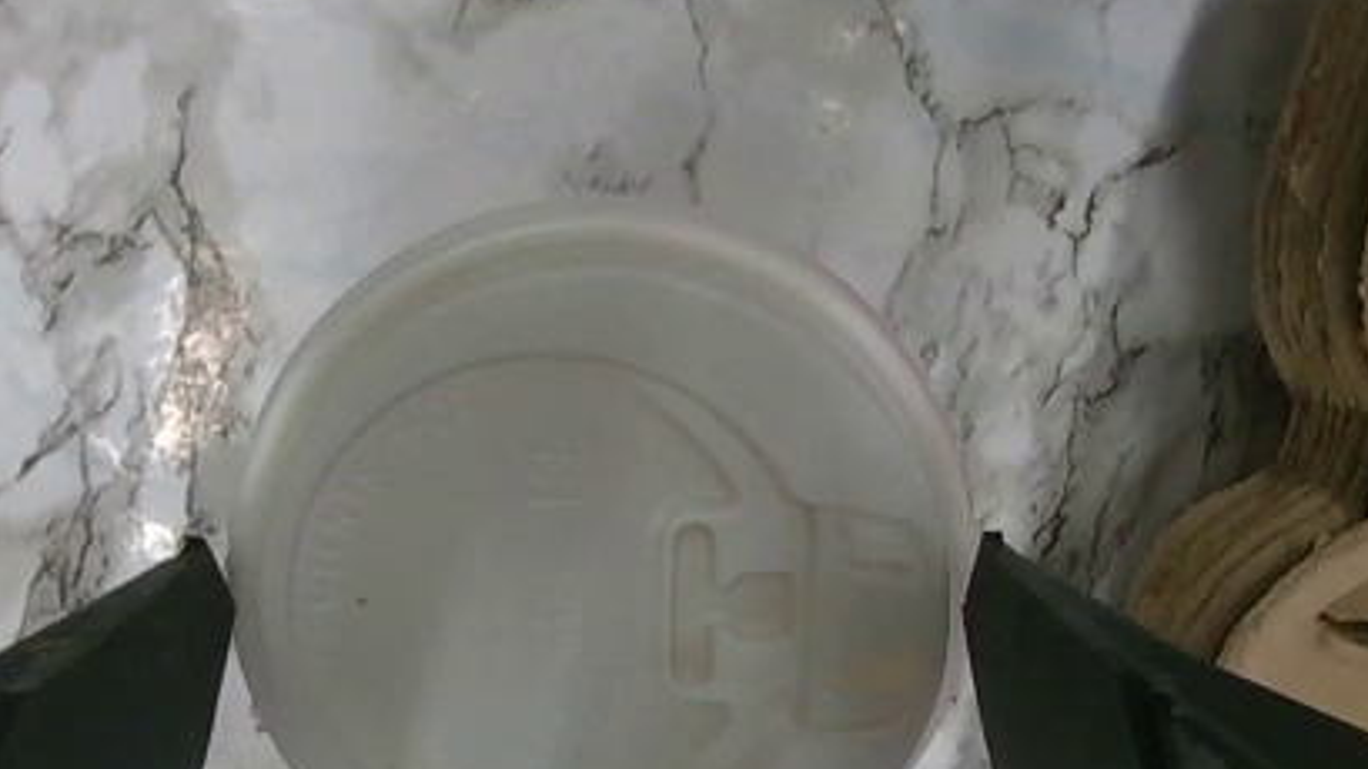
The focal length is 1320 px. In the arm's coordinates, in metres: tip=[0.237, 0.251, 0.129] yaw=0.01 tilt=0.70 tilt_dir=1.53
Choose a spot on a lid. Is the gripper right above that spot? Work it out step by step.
Lid: pixel (610, 536)
Spot straight below the gripper: (591, 591)
Gap right in the image: about 0.002 m
Gap up in the image: about 0.007 m
Image right, in the arm's axes = (cos(yaw), sin(yaw)) = (cos(0.01), sin(0.01)) = (1.000, 0.010)
Image up, in the arm's axes = (-sin(yaw), cos(yaw)) = (-0.010, 1.000)
Move = gap right * image right + gap up * image up = 0.002 * (1.000, 0.010) + 0.007 * (-0.010, 1.000) = (0.002, 0.007) m
New position = tip + move = (0.237, 0.251) + (0.002, 0.007) = (0.239, 0.258) m
Length of the move = sqrt(0.002^2 + 0.007^2) = 0.007 m
Lined up (within 0.02 m)? 0.007 < 0.02, so yes
